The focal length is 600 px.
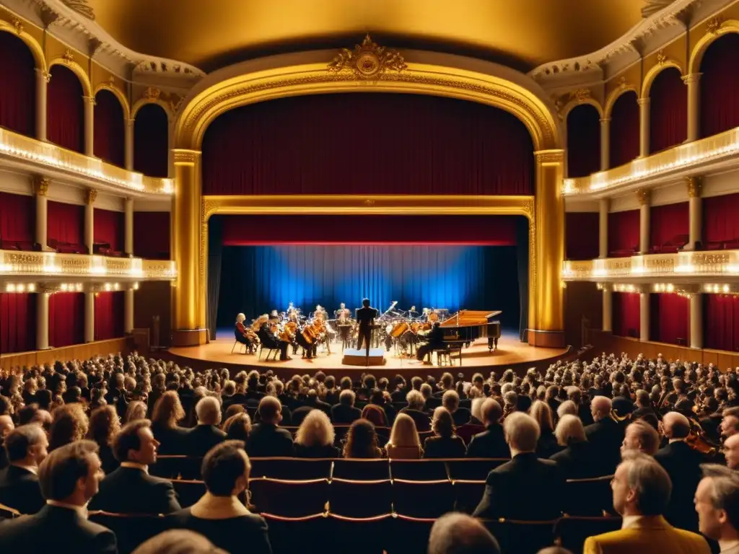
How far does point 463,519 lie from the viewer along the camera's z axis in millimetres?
2129

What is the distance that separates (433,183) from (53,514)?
19141mm

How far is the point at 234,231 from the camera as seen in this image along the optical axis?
2170cm

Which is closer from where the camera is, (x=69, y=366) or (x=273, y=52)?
(x=69, y=366)

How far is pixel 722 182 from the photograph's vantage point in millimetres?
16172

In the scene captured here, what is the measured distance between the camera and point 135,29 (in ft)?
58.1

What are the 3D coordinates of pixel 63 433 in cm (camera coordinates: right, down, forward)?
(-235, 120, 462)

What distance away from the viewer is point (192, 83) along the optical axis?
20750 millimetres

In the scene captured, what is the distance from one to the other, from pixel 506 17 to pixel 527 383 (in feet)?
39.3

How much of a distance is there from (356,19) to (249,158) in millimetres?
6024

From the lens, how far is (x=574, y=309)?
2078cm

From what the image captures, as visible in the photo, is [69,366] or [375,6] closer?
[69,366]

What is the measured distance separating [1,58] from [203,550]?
17.5 meters

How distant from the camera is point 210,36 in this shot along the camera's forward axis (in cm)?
1844

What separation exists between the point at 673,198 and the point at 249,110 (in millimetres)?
14307

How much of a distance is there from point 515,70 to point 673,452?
59.0 ft

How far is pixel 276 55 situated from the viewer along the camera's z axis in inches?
791

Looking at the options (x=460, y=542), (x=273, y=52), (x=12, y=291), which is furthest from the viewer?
(x=273, y=52)

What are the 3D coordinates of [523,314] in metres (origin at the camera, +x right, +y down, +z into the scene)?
(5.61, 1.35, 21.88)

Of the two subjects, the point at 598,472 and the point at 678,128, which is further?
the point at 678,128

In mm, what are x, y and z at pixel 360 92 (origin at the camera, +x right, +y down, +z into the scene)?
(-322, -6574, 21422)

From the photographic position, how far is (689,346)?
56.0 ft

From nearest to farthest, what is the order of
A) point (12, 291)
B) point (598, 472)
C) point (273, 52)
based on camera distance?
point (598, 472) < point (12, 291) < point (273, 52)
